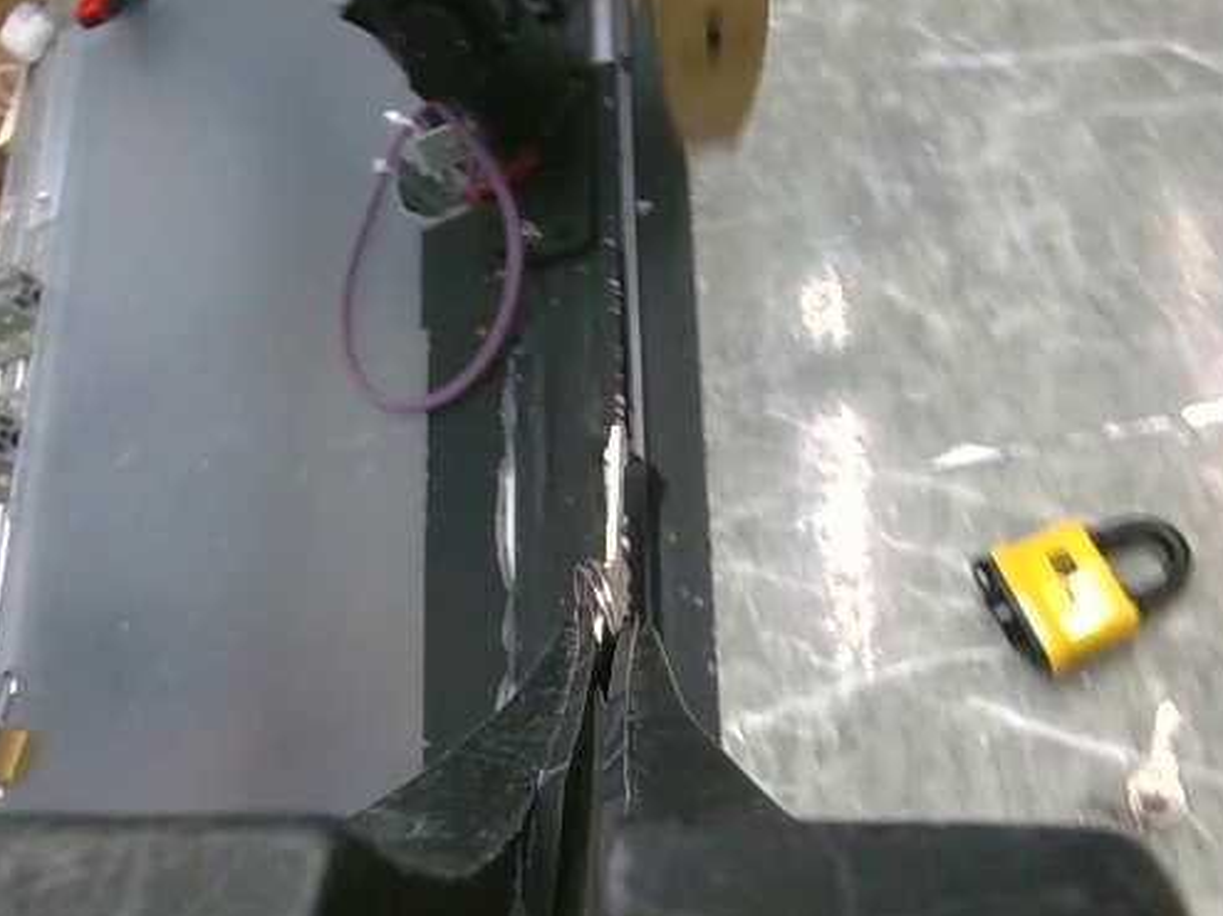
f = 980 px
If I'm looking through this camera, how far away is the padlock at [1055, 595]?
Estimated at 341 millimeters.
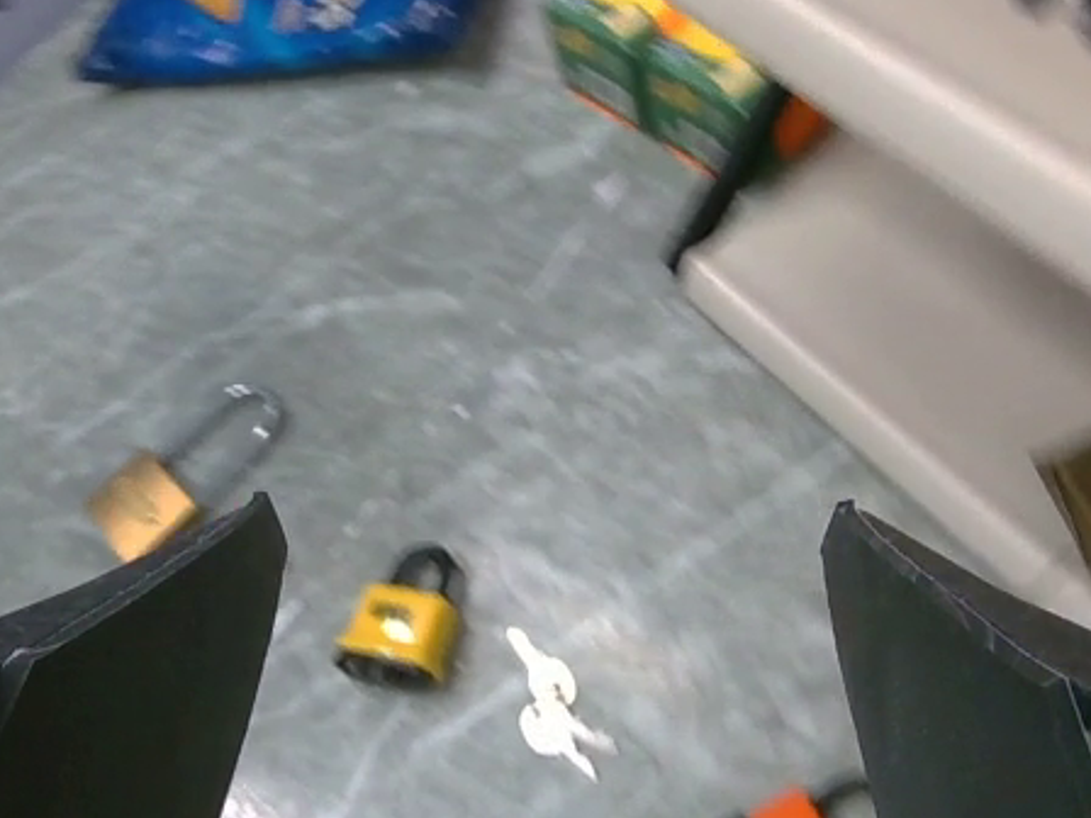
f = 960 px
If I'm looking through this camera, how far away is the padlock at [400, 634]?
Estimated at 430 millimeters.
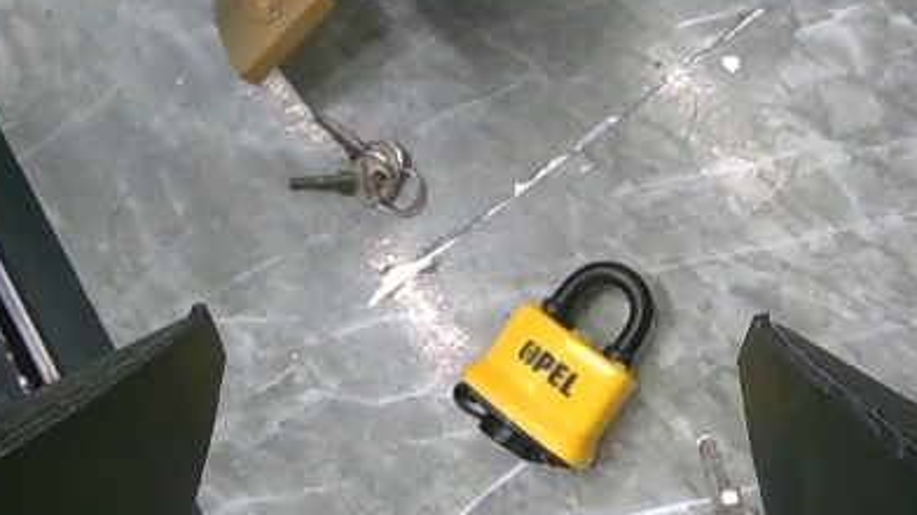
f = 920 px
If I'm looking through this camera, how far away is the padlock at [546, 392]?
Estimated at 290 millimeters.
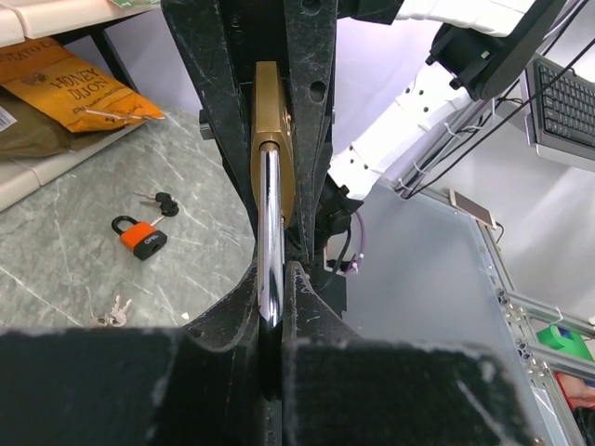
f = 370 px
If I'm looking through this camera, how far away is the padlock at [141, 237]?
Estimated at 475 millimeters.
